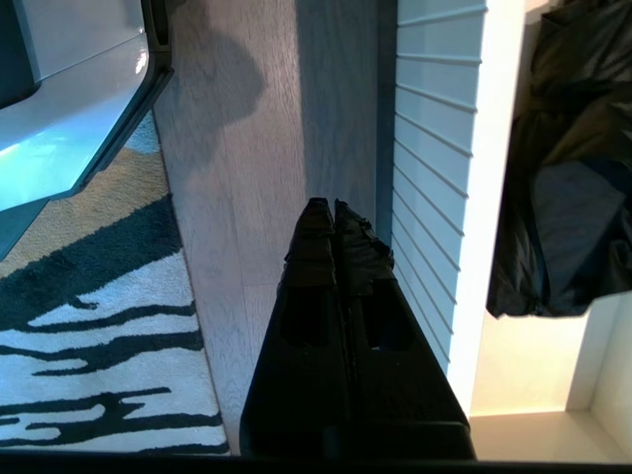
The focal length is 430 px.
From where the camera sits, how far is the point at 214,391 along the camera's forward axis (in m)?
0.77

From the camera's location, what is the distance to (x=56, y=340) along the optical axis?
693 mm

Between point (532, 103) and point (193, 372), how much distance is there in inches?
26.36

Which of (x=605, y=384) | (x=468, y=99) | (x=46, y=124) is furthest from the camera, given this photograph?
(x=605, y=384)

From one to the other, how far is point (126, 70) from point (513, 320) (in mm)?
403

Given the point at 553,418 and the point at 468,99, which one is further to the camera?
the point at 553,418

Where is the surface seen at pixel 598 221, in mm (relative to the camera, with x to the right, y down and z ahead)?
(166, -9, 258)

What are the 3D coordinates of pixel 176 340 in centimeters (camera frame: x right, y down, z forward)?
(-24.2, 17.9, 71.7)

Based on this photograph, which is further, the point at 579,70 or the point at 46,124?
the point at 46,124

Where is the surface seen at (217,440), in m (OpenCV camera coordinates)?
(-0.195, 0.401, 0.820)

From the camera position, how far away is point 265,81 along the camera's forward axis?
573 millimetres

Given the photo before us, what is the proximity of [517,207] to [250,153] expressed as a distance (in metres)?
0.41

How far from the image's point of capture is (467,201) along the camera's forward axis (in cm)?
21.5

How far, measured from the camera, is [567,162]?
0.24 metres

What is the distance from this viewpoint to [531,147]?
0.876 feet

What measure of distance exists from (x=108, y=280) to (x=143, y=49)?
44.3 centimetres

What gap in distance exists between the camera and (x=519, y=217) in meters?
0.28

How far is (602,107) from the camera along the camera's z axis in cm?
23.1

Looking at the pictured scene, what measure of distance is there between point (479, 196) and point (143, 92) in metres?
0.28

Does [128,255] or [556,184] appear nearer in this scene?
[556,184]

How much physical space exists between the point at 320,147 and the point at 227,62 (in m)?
0.17

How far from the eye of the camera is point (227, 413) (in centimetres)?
79.9

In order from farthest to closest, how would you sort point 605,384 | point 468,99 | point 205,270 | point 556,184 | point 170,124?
point 205,270 → point 170,124 → point 605,384 → point 556,184 → point 468,99
